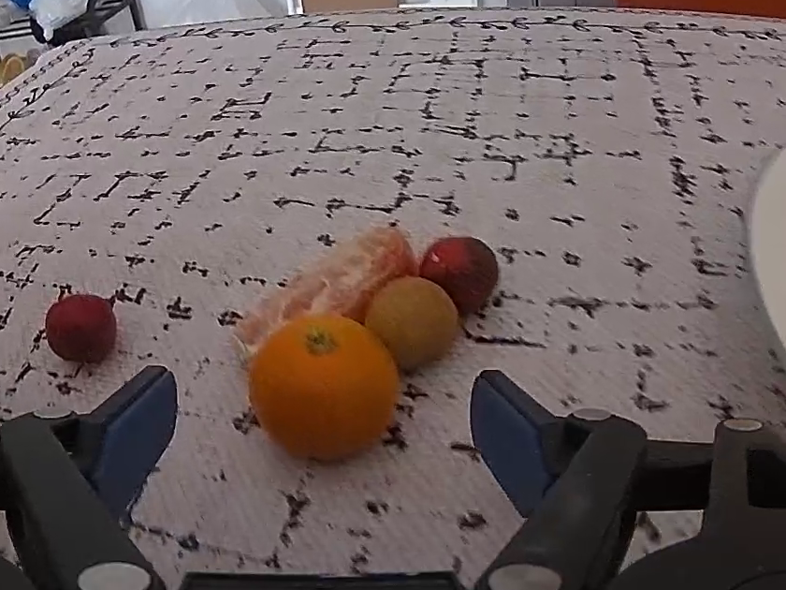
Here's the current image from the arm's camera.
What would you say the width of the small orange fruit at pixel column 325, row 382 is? 38 mm
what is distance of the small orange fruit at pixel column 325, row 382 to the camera 162 mm
